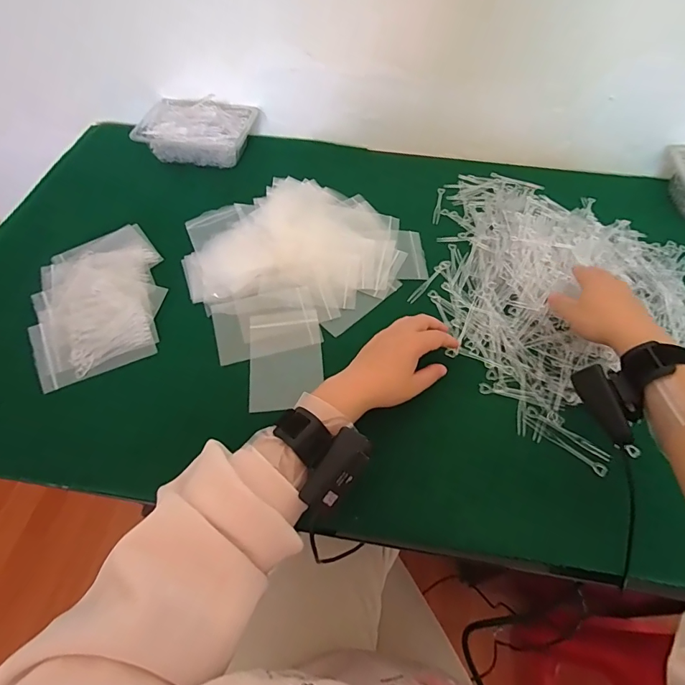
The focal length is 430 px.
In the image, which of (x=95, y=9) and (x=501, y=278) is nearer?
(x=501, y=278)

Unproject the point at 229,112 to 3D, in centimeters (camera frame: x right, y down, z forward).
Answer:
(-18.2, -37.3, 67.6)

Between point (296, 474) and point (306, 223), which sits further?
point (306, 223)

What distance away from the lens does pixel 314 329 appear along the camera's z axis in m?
0.511

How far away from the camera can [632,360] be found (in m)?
0.377

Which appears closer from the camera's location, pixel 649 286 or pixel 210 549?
pixel 210 549

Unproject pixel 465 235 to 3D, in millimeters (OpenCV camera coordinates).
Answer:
(174, -152, 602)

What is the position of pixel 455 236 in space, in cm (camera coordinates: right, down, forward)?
(16.1, -15.2, 60.6)

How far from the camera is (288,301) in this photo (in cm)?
52.7

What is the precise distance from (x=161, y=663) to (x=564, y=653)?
2.846 feet

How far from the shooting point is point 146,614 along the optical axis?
0.899ft

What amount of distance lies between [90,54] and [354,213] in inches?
34.43

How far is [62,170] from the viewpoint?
2.127ft

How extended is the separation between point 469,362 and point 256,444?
25.4cm

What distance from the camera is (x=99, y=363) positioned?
0.482 m

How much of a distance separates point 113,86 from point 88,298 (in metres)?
0.869

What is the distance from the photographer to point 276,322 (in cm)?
51.4

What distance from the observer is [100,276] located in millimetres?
535

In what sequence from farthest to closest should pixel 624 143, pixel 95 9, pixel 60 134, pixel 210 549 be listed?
pixel 60 134
pixel 95 9
pixel 624 143
pixel 210 549

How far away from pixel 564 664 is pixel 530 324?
71.7cm

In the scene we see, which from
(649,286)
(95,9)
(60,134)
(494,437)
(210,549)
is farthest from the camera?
(60,134)

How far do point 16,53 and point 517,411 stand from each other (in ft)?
3.901

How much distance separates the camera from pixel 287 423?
394 mm
